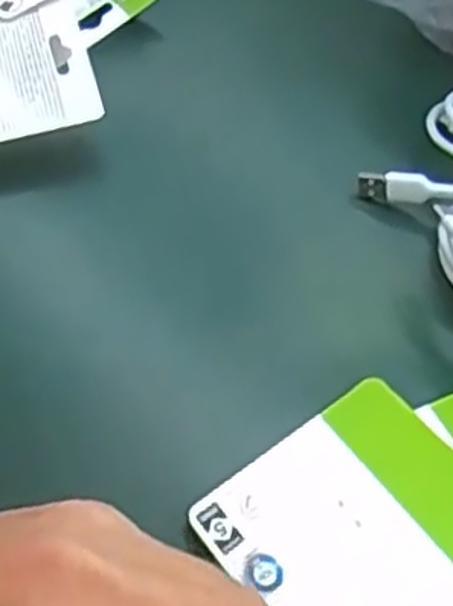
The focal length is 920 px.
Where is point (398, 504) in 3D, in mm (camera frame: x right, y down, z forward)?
(63, 73, 367)

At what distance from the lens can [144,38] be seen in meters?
0.514

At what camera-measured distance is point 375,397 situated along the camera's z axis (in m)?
0.388

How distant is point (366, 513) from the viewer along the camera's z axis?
0.364 m

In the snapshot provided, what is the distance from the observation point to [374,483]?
0.369 meters

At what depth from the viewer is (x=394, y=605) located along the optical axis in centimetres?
34.8

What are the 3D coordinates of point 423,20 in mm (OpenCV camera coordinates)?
(104, -149, 479)

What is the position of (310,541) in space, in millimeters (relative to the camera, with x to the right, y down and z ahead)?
(29, 84, 355)

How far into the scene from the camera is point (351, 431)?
1.240 feet

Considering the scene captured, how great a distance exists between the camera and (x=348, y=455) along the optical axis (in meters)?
0.373

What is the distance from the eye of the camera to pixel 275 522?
1.171 ft

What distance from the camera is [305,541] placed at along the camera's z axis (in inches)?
13.95
